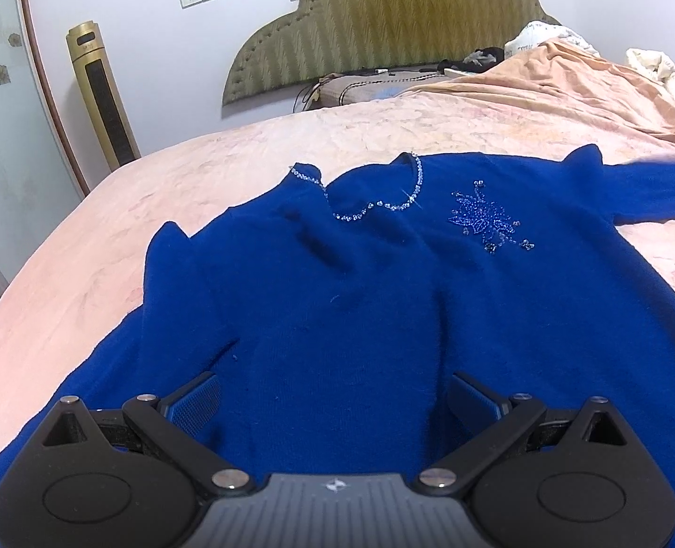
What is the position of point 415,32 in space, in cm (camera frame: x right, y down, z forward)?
(37.7, -118.7, 140.6)

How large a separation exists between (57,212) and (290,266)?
134.7 cm

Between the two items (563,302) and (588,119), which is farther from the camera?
(588,119)

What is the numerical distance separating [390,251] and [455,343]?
0.317 feet

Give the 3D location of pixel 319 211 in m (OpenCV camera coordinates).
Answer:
(-0.017, -0.058, 0.323)

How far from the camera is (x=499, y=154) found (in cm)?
41.0

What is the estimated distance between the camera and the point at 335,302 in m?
0.23

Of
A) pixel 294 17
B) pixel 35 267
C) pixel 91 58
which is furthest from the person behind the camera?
pixel 294 17

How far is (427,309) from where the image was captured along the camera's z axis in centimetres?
21.9

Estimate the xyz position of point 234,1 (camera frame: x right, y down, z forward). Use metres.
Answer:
(-0.436, -1.185, 1.143)

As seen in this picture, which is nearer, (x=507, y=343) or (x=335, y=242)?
(x=507, y=343)

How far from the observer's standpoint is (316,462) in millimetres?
151

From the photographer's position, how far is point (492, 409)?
9.5 cm

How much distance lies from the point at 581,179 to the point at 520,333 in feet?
0.88

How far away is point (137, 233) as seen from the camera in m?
0.41

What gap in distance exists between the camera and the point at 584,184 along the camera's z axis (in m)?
0.32

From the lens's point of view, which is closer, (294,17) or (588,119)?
(588,119)

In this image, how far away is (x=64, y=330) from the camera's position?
27.6cm

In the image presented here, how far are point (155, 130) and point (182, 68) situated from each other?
12.12 inches

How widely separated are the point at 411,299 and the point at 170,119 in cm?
154.9

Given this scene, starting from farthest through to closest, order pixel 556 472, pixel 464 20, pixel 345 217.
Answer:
1. pixel 464 20
2. pixel 345 217
3. pixel 556 472

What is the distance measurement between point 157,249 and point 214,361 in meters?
0.15

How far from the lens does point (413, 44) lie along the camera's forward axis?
56.84 inches
